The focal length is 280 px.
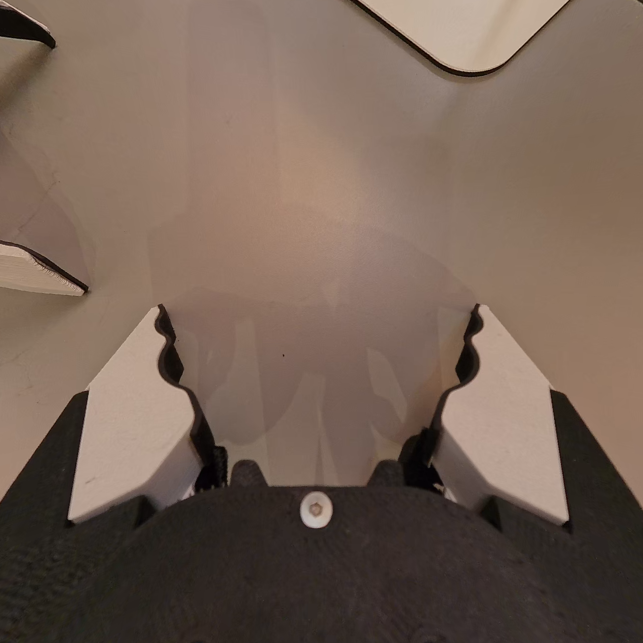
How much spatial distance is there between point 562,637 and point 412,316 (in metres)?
0.111

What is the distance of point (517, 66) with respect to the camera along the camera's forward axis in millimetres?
159

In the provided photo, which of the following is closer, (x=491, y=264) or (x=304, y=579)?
(x=304, y=579)

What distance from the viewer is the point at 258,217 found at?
0.482 ft

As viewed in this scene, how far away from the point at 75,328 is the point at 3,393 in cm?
4.4

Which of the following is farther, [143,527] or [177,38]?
[177,38]

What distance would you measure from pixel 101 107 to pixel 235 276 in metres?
0.131

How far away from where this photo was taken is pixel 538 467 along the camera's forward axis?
0.199ft

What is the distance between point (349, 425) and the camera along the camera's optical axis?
13.0 centimetres

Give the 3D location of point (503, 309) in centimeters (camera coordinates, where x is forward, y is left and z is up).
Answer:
(13.7, -9.0, 0.6)

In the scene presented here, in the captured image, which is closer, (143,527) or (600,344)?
(143,527)

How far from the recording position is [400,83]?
0.158 m

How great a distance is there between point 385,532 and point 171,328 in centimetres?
11.4

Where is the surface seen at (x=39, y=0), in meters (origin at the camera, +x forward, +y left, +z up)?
(0.169, 0.176, 0.200)

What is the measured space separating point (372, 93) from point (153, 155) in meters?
0.129

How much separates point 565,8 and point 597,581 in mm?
279

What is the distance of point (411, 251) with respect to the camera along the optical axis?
0.143 meters

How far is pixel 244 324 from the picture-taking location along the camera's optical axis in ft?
0.453

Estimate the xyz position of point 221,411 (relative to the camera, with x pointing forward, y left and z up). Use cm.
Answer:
(13.2, 4.8, -4.3)

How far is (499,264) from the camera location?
141mm

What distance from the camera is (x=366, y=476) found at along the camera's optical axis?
0.126m

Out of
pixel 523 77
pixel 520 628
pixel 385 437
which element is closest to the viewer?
pixel 520 628

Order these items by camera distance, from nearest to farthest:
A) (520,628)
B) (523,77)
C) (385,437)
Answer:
(520,628)
(385,437)
(523,77)
